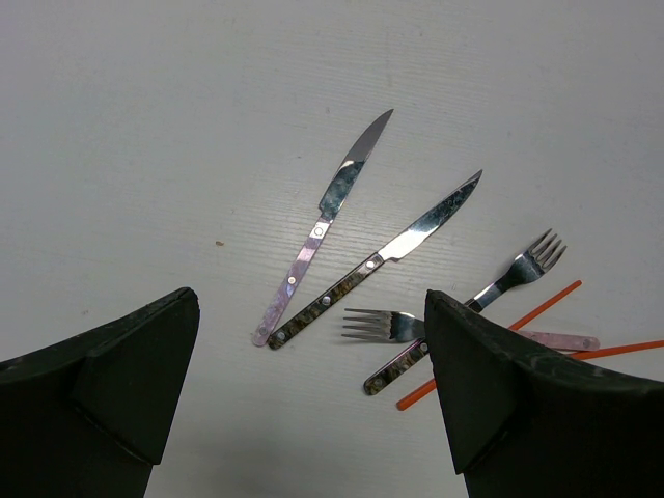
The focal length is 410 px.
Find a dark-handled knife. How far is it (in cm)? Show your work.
Location: (434, 218)
Opposite edges: (270, 347), (475, 187)
Span in pixels = √((475 - 270)² + (347 - 187)²) = 260 px
True span ≈ 22.0 cm
Depth = focal length · true span / span in pixels = 410 · 22.0 / 260 = 34.7 cm
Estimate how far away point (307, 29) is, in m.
0.378
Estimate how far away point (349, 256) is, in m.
0.340
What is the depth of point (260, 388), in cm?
31.9
